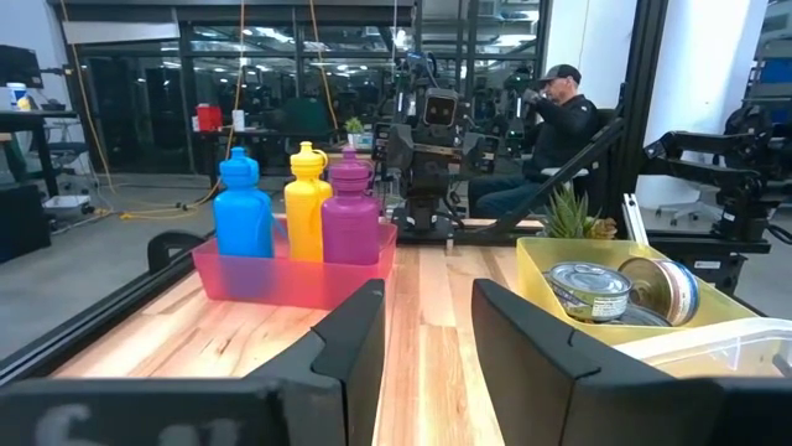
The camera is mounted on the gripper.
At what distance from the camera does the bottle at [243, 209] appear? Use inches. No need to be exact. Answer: In this image, the depth of the bottle at [243, 209] is roughly 20in.
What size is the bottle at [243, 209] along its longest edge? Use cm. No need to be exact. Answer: The longest measurement of the bottle at [243, 209] is around 14cm.
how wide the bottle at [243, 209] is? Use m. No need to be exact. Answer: The width of the bottle at [243, 209] is 0.07m.
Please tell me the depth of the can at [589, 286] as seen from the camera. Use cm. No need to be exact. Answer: The can at [589, 286] appears at a camera distance of 43cm.
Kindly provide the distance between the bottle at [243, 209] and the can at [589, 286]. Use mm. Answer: The estimated distance from the can at [589, 286] to the bottle at [243, 209] is 421mm.
